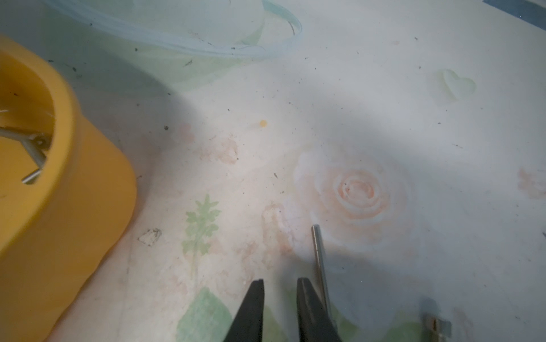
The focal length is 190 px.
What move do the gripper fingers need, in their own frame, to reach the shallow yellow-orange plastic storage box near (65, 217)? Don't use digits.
left: eight centimetres / up: four centimetres / back: zero centimetres
